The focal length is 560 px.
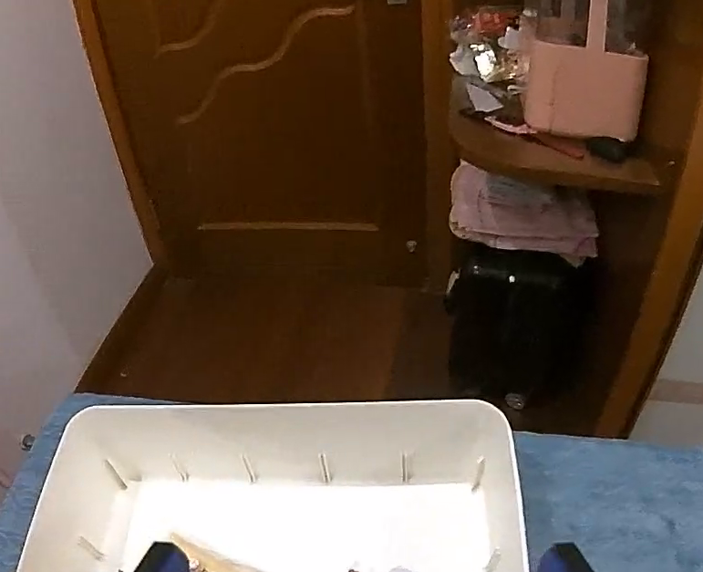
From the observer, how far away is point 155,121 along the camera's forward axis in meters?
1.453

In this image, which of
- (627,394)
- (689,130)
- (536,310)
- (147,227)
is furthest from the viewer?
(147,227)

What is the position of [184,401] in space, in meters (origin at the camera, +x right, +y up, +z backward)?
(-0.437, -0.291, -1.388)

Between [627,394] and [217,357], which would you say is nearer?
[627,394]

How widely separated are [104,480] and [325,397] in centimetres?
99.0

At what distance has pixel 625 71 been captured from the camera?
0.701m

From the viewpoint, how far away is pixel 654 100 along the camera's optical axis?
2.278 feet

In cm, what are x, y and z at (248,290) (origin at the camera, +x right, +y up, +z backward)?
(-31.9, -1.0, -171.8)

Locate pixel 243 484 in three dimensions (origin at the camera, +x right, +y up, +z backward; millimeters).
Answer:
(-86, -155, -416)

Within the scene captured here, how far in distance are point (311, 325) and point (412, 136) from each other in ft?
1.943

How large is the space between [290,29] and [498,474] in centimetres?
119.1

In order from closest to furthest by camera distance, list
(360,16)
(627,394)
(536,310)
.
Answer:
(627,394) → (536,310) → (360,16)

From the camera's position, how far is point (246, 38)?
1.269 m

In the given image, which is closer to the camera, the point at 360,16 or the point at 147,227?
the point at 360,16

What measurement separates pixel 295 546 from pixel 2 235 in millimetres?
1074

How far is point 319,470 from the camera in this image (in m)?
0.403

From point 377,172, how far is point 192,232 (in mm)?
605

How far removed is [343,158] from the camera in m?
1.446

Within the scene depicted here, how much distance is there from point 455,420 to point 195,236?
1.446 meters

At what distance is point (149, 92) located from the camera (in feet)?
4.570

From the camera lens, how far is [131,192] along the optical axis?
1.585 meters

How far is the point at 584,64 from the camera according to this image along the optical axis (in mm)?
713

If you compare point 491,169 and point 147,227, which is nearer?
point 491,169
